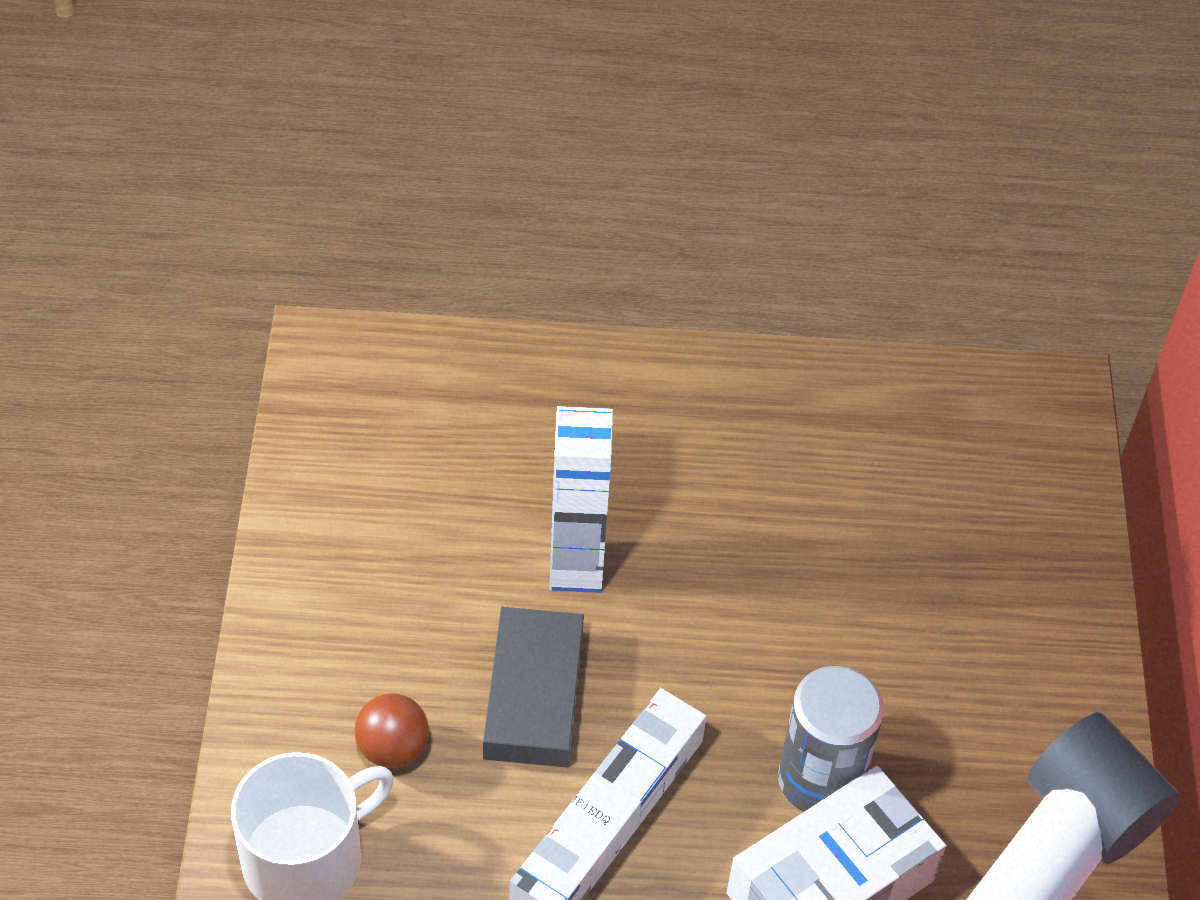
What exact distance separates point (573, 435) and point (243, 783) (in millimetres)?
353

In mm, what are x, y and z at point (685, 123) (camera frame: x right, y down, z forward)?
(125, -477, 3309)

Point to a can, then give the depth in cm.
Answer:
(829, 734), 163.8 cm

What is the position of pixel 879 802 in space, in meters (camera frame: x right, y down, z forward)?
(0.207, 0.261, 1.676)

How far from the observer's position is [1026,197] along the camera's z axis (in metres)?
3.249

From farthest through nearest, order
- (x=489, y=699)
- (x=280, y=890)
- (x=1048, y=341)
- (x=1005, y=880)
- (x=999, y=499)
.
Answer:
(x=1048, y=341) > (x=999, y=499) > (x=489, y=699) > (x=280, y=890) > (x=1005, y=880)

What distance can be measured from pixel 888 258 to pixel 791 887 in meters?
1.666

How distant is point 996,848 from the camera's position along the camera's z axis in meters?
1.725

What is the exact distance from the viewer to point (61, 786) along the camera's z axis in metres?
2.640

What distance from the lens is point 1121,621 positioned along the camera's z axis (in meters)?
1.850

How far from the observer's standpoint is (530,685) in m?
1.760

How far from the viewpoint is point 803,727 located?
5.403 feet

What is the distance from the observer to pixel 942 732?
5.848ft

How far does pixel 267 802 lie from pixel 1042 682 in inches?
24.36

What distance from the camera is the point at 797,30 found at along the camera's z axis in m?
3.433

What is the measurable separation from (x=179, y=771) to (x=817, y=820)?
119.3cm

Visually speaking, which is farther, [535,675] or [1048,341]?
[1048,341]

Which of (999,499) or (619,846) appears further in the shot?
(999,499)
